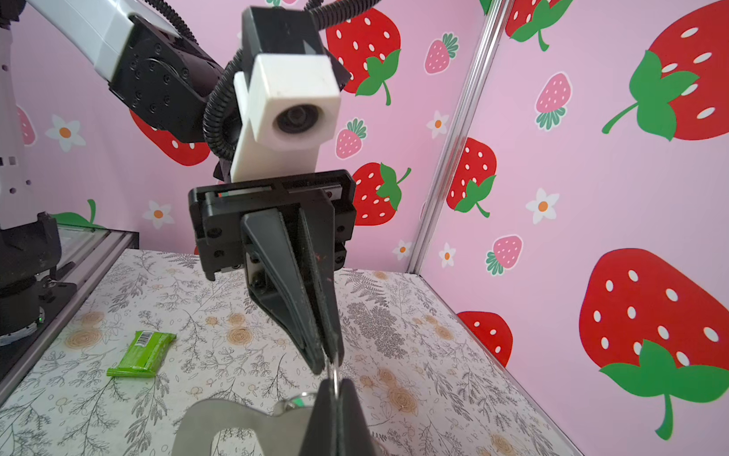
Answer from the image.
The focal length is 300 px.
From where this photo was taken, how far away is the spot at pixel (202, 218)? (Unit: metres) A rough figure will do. 0.16
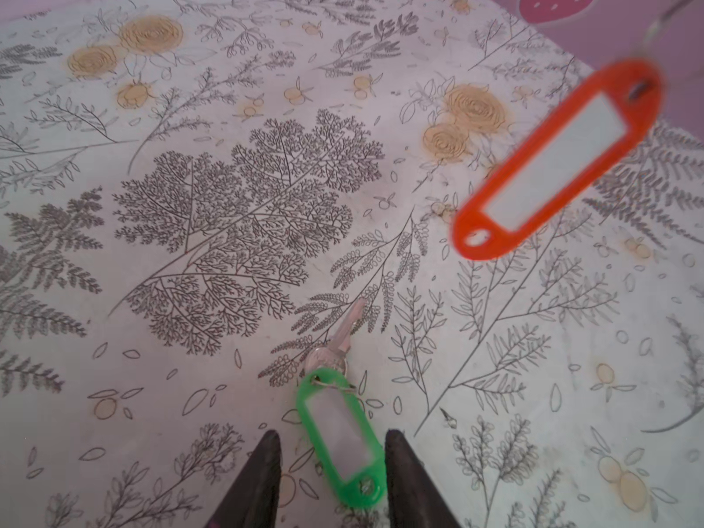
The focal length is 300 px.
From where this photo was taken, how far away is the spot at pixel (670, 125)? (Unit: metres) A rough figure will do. 0.23
